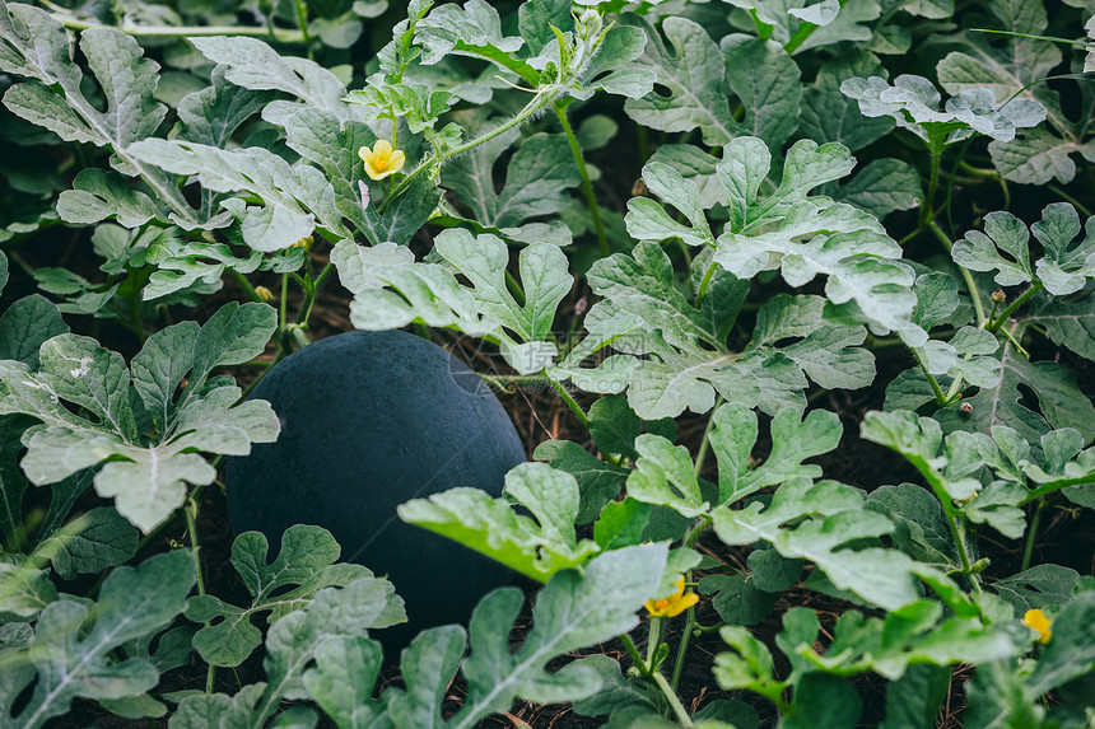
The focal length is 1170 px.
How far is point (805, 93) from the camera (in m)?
0.999
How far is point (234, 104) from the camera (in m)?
0.938
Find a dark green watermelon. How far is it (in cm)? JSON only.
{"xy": [378, 463], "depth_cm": 83.4}
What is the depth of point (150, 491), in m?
0.701
